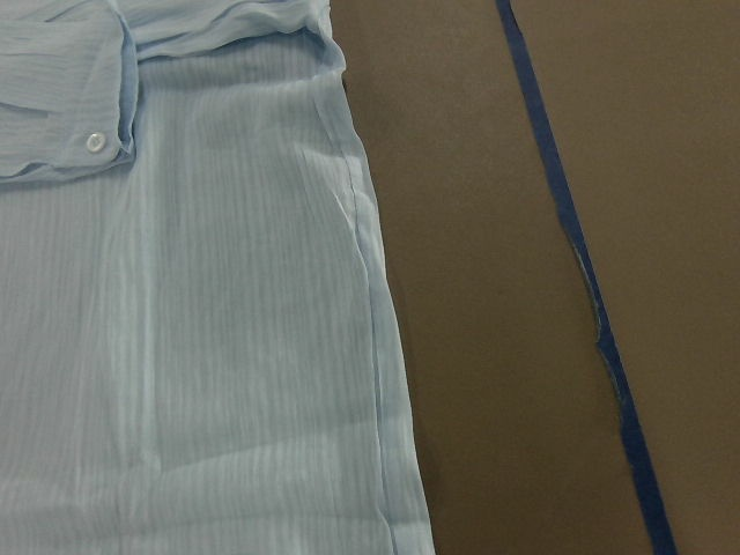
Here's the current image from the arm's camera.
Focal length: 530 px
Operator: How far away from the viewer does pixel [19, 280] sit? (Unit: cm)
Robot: 30.0
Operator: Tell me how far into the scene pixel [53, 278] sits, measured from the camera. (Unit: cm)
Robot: 29.9
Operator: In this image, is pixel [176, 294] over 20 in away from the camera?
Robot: No
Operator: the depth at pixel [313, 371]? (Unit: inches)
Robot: 10.5
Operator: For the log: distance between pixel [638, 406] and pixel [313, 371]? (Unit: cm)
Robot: 15.4
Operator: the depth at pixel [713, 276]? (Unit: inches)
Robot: 10.2
